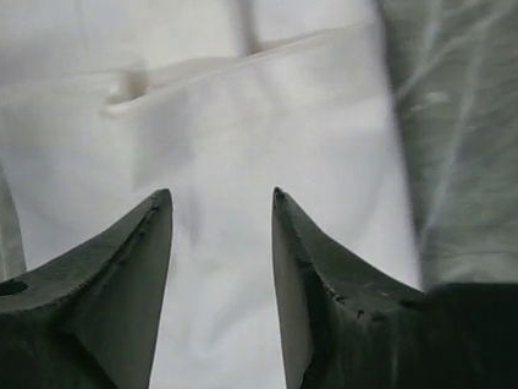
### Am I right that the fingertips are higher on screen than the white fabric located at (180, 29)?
no

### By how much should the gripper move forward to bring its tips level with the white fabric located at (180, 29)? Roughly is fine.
12cm

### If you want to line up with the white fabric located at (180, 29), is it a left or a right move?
left

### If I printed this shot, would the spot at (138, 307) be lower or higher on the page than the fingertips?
lower

